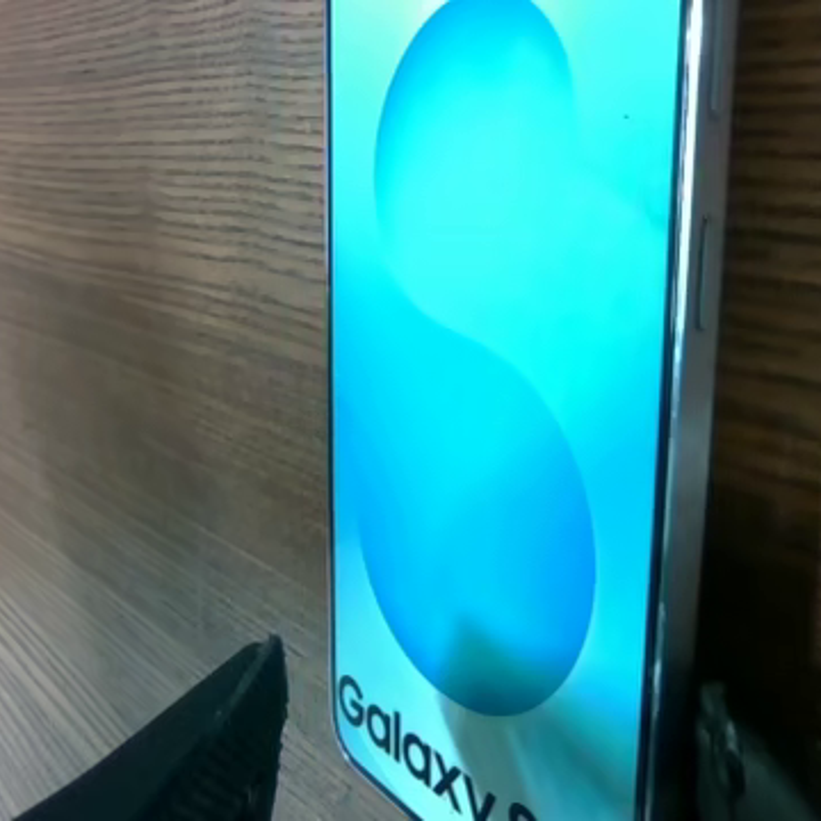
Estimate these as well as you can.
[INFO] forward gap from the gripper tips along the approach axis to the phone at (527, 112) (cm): 2.0
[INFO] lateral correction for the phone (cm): 0.6 to the right
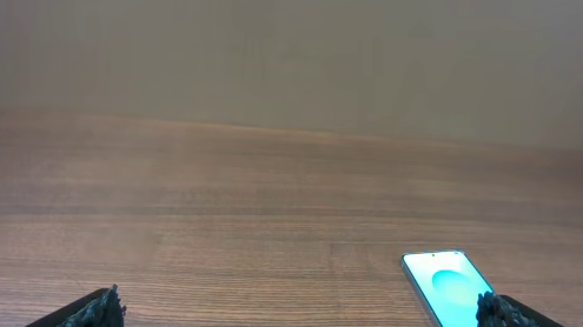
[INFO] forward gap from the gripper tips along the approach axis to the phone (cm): 20.0
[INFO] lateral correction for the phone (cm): 12.7 to the right
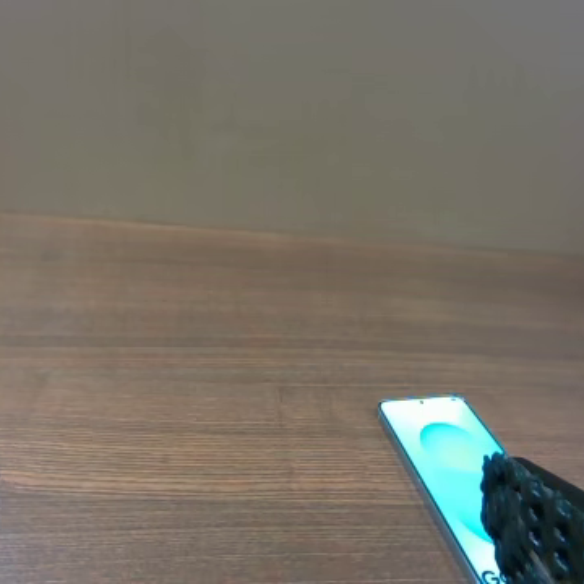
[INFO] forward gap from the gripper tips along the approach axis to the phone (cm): 20.1
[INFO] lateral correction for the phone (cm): 12.7 to the right
